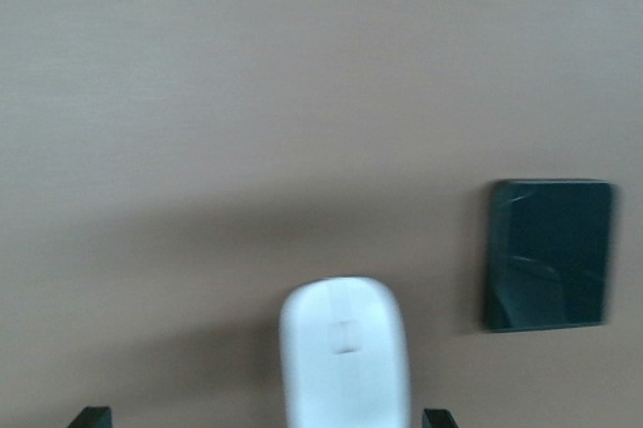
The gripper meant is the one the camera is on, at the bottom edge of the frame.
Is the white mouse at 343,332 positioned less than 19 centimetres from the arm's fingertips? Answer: Yes
